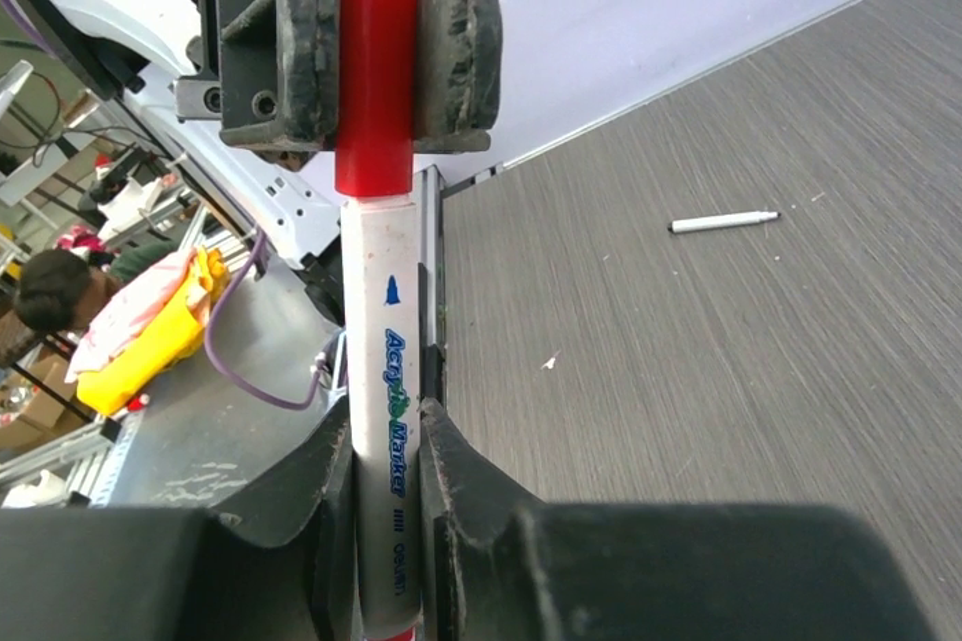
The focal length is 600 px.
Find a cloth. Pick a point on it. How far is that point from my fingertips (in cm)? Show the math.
Where the fingertips would meet: at (385, 407), depth: about 14.9 cm
Cloth: at (136, 303), depth: about 91.8 cm
Ahead = object depth - fingertip depth = 91.8 - 14.9 = 76.9 cm
Right of the fingertips: about -40.2 cm
Down from the fingertips: about -6.7 cm
Distance = sqrt(ahead^2 + right^2 + down^2) = sqrt(76.9^2 + (-40.2)^2 + (-6.7)^2) = 87.0 cm
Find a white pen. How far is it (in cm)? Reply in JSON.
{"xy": [759, 216], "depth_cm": 47.7}
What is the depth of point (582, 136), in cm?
69.0
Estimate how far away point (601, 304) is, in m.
0.517
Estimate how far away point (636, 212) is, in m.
0.562
